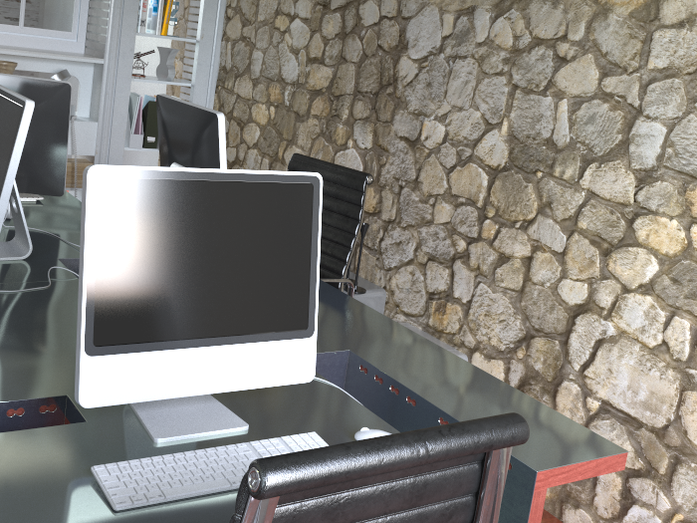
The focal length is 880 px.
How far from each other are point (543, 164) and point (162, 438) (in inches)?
75.4

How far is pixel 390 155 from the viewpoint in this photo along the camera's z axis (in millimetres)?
3774

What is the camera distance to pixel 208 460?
5.04 ft

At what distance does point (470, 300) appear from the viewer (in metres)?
3.41

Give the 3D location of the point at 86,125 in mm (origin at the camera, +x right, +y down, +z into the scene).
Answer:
(-1440, -745, 4726)

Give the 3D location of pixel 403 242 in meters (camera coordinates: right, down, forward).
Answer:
(0.23, -0.08, 3.72)

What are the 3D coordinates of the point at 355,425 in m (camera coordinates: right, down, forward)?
(0.01, 0.32, 1.80)

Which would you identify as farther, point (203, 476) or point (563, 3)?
point (563, 3)

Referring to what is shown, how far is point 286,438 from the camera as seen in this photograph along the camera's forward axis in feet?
5.44

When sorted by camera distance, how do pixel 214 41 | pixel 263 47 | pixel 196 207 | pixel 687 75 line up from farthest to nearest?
1. pixel 214 41
2. pixel 263 47
3. pixel 687 75
4. pixel 196 207

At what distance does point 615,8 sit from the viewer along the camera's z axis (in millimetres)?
2809

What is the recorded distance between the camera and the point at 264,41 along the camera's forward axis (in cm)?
462

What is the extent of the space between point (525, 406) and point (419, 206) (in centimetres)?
169

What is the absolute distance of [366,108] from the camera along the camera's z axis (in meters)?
3.89

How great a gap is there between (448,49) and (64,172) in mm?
1550

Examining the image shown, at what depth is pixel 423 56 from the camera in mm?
3592

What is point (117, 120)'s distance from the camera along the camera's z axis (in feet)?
15.8

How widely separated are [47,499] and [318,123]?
3046mm

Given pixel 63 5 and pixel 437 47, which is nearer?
pixel 437 47

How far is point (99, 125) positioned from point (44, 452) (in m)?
3.54

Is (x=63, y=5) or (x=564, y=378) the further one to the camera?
(x=63, y=5)

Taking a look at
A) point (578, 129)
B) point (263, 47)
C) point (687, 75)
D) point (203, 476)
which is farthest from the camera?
point (263, 47)

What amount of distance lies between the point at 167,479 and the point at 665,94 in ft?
6.40
